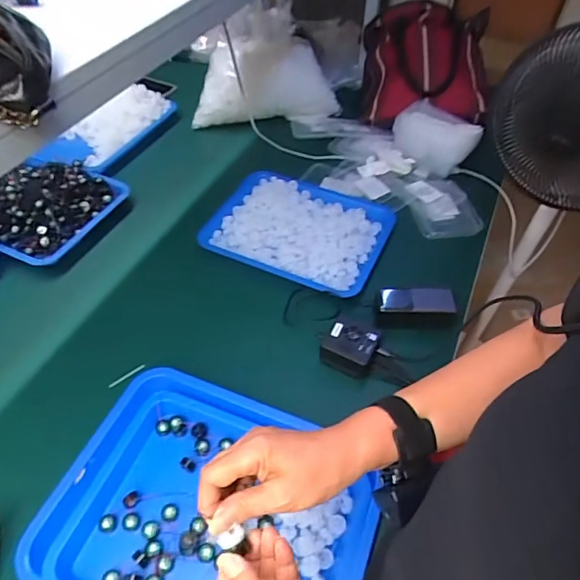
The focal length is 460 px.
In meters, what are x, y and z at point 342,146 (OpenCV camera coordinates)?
(0.119, -0.327, 1.049)

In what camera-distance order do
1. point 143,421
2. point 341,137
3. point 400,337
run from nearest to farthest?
1. point 143,421
2. point 400,337
3. point 341,137

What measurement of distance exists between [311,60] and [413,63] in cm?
27.8

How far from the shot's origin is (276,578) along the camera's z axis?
1.157 feet

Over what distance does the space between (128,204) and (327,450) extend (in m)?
0.766

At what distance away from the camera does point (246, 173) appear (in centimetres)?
99.8

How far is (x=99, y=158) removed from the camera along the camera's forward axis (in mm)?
1001

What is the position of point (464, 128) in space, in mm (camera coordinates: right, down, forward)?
(357, -329, 940)

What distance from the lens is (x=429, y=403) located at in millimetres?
388

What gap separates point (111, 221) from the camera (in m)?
0.947

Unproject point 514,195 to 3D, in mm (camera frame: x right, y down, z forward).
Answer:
(487, -205, 1002)

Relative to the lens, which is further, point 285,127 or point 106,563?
point 285,127

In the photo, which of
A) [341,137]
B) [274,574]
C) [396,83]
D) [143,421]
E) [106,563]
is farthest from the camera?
[396,83]

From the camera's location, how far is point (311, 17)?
3.998ft

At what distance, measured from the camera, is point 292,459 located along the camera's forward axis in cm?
35.3

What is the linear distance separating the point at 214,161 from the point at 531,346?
2.916 ft

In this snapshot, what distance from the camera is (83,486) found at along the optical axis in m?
0.594

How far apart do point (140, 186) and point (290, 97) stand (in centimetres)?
40.1

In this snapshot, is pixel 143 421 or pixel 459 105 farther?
pixel 459 105

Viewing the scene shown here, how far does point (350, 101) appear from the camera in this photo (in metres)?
1.148

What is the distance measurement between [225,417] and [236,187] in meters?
0.516

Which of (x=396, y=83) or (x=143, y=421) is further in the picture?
(x=396, y=83)

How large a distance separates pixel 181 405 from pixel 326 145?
672 mm
